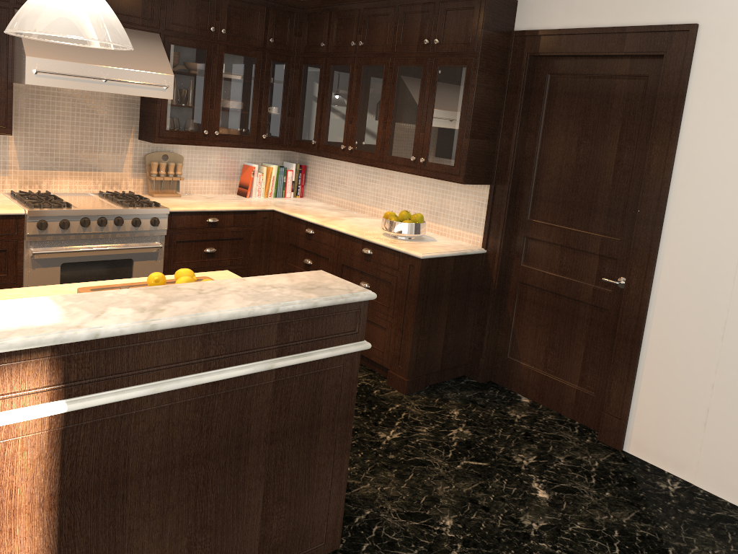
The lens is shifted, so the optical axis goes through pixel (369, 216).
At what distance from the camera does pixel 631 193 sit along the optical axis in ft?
11.8

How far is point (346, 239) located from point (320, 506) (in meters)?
2.33

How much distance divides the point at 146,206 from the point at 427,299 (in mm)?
2067

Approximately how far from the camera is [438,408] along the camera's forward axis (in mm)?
3865

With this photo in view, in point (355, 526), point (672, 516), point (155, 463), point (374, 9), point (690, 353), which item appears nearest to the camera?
point (155, 463)

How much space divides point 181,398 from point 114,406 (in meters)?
0.19

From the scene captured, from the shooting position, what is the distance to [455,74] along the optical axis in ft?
13.3

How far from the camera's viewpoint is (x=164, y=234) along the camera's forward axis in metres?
4.52

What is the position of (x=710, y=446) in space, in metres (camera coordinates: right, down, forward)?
(1.73, 1.17, 3.23)

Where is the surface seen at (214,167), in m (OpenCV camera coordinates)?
(-1.31, -0.42, 5.39)

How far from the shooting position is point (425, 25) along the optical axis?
14.0 feet

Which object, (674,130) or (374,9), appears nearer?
(674,130)

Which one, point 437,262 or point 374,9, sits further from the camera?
point 374,9

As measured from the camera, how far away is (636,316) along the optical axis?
3501mm

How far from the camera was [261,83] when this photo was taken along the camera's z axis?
5.20 meters

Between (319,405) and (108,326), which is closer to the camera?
(108,326)

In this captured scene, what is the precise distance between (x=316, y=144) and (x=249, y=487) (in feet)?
11.4

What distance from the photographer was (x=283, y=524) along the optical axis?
7.18 feet

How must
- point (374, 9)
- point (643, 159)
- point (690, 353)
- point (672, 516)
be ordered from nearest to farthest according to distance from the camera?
point (672, 516), point (690, 353), point (643, 159), point (374, 9)

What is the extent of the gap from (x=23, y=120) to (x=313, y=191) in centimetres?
236

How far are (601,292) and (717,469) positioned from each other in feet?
3.48

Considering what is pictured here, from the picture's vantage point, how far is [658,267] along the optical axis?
3.41m

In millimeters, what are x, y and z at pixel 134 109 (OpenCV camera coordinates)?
(-1795, -822, 4869)
